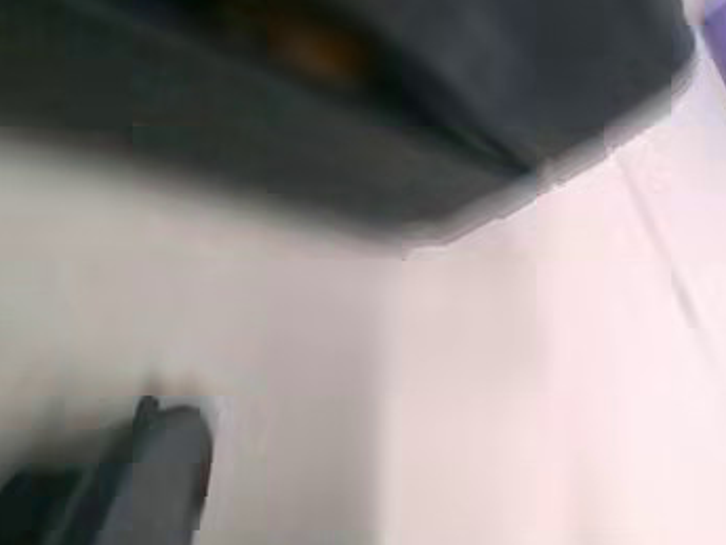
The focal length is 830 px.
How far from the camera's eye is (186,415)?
0.311 ft

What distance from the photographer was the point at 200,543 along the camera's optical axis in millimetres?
93

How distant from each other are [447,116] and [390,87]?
0.50 inches

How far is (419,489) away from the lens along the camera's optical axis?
0.131 meters

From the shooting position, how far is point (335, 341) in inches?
5.22

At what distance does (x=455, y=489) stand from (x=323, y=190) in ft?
0.180

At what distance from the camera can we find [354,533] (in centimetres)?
11.5

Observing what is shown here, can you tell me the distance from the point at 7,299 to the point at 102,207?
0.071 feet

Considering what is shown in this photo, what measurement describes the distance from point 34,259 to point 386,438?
0.061 metres

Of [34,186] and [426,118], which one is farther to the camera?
[426,118]

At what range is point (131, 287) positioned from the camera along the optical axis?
10.5 centimetres

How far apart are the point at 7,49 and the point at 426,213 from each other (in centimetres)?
8.3

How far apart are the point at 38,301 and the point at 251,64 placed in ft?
0.123

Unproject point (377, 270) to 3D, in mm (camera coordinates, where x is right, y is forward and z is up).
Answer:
(3, 151, 0)

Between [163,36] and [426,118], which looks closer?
[163,36]

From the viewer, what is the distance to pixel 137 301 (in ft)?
0.342

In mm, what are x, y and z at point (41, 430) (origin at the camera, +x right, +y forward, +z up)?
(-33, 84, -16)

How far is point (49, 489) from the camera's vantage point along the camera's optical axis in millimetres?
70

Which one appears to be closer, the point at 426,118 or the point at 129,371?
the point at 129,371

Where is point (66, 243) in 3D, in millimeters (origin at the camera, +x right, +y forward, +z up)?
(-35, 101, 3)

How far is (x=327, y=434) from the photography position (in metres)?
0.121
